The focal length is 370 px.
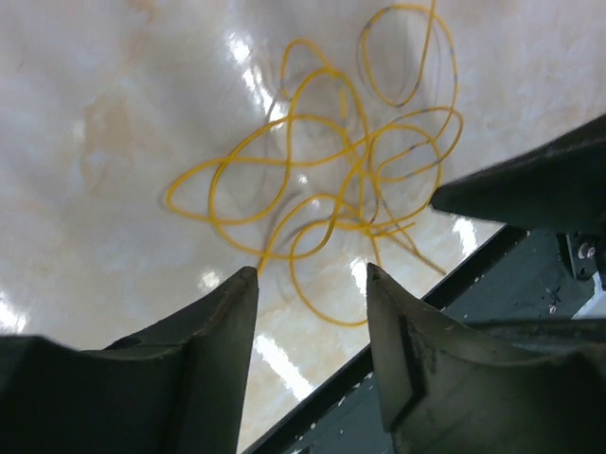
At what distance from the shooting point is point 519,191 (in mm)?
144

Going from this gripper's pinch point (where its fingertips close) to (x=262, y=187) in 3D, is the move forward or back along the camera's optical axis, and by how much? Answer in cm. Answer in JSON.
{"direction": "forward", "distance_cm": 2.2}

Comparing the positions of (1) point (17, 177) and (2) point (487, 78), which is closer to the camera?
(1) point (17, 177)

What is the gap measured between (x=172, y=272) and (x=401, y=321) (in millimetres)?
109

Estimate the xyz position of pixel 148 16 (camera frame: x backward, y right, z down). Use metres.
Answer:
(-0.134, -0.059, -0.077)

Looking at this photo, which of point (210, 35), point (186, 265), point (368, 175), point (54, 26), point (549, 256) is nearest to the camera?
point (54, 26)

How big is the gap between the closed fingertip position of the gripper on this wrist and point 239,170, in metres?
0.06

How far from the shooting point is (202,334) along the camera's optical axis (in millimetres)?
82

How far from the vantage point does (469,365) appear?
2.14 inches

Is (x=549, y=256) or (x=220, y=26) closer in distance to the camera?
(x=220, y=26)

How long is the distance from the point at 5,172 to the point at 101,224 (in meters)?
0.04

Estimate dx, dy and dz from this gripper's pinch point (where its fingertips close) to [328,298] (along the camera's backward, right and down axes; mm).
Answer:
(-57, 10, 20)

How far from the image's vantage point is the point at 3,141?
12.6cm

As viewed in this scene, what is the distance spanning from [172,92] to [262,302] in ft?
0.35

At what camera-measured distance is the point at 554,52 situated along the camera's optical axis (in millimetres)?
233

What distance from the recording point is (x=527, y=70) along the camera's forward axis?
22.7 cm

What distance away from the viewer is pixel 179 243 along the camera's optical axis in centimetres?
16.2

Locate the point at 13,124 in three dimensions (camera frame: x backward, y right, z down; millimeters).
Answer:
(-126, -101, -35)

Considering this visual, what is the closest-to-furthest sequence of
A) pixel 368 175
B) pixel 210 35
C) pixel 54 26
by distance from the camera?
pixel 54 26 < pixel 210 35 < pixel 368 175

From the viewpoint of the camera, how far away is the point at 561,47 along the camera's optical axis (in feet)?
0.77

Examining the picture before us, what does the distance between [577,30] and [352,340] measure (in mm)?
244

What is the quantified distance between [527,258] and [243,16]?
0.830 ft

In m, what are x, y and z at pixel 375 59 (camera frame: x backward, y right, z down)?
(-0.179, 0.033, -0.082)

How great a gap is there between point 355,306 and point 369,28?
14.7 centimetres

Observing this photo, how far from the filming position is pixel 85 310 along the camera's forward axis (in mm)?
152

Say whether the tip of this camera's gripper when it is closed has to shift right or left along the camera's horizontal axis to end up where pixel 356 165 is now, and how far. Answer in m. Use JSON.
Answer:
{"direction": "right", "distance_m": 0.024}

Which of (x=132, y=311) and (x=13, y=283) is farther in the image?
(x=132, y=311)
